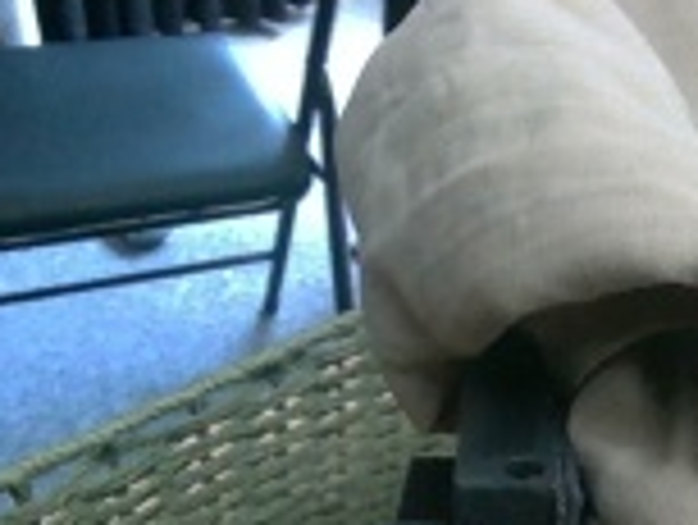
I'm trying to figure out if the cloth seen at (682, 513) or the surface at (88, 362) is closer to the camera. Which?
the cloth seen at (682, 513)
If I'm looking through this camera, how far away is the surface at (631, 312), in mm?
approximately 86 millimetres
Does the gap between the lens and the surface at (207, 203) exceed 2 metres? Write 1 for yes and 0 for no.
0
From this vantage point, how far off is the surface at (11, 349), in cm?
approximately 149.3 centimetres
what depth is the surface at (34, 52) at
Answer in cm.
approximately 123.6 centimetres
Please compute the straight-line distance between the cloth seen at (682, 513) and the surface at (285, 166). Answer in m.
approximately 0.998 metres
